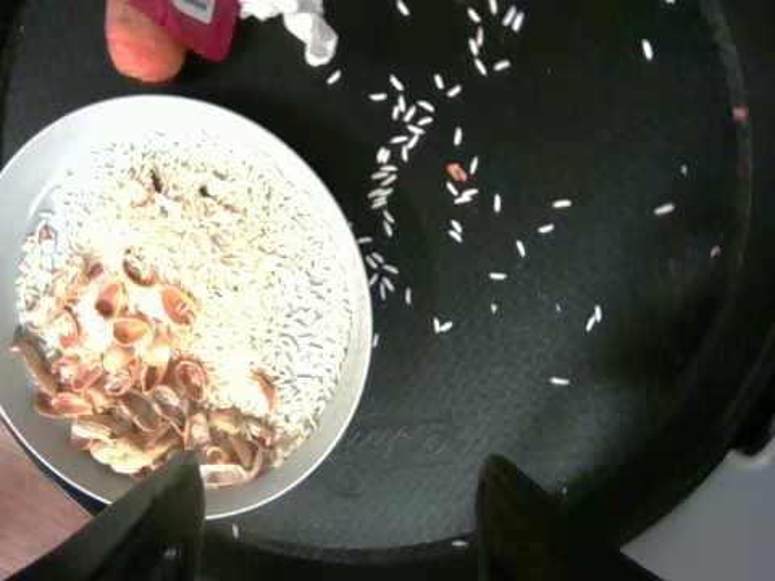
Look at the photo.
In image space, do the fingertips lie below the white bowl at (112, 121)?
Yes.
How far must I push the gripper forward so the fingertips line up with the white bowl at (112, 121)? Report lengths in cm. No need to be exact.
Roughly 16 cm ahead of the tips.
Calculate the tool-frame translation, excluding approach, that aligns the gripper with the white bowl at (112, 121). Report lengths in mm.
Move 93 mm to the left and 44 mm up.
